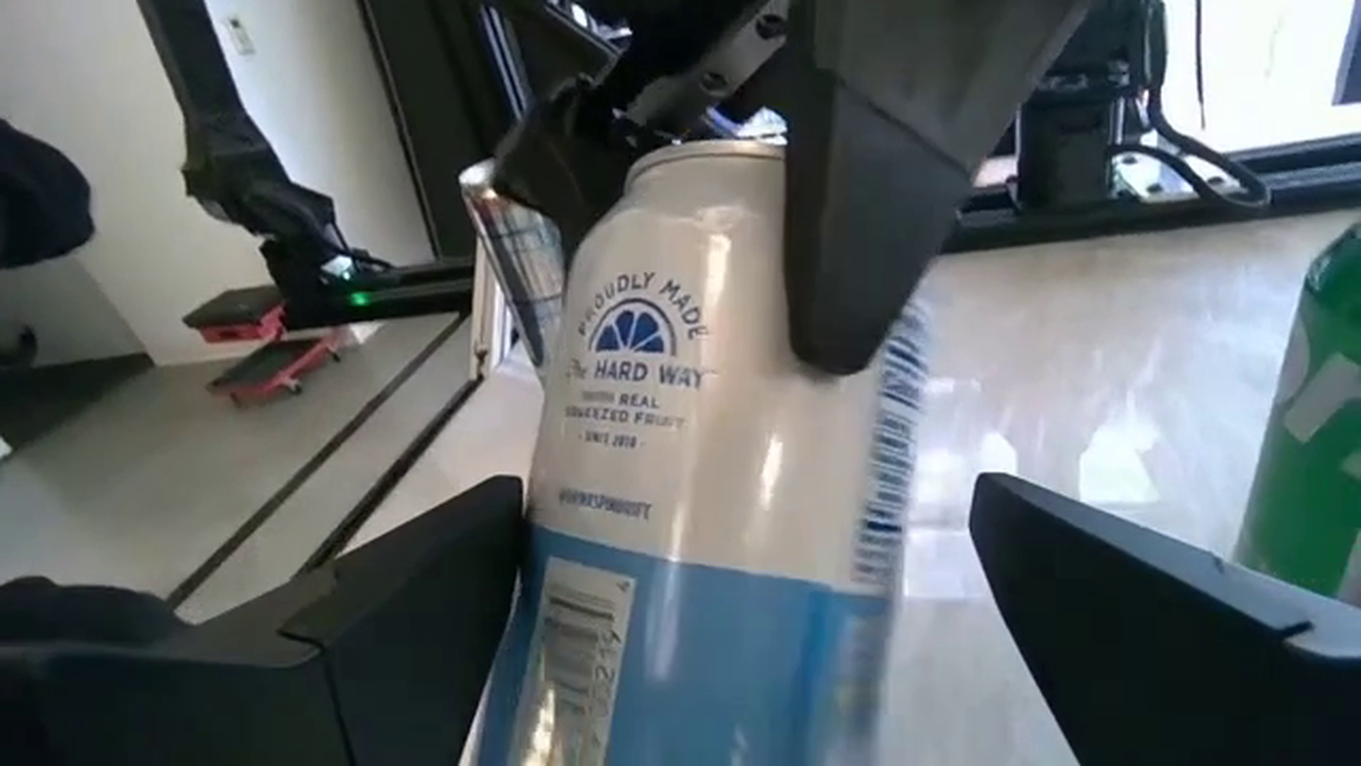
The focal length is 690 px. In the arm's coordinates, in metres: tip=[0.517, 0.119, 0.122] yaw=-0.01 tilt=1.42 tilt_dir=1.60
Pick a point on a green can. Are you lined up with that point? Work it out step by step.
Green can: pixel (1302, 522)
Going straight down, the gripper lands: below the picture
Gap right in the picture ≈ 0.124 m
Gap up in the picture ≈ 0.040 m
Picture right, in the arm's axes = (cos(yaw), sin(yaw)) = (cos(-0.01), sin(-0.01)) = (1.000, -0.010)
Picture up, in the arm's axes = (-sin(yaw), cos(yaw)) = (0.010, 1.000)
Move = gap right × picture right + gap up × picture up = 0.124 × (1.000, -0.010) + 0.040 × (0.010, 1.000) = (0.124, 0.039) m
Goal = tip + move = (0.517, 0.119) + (0.124, 0.039) = (0.641, 0.158) m
Length of the move = √(0.124² + 0.039²) = 0.130 m
Lined up (within 0.02 m)? 0.130 ≥ 0.02, so no
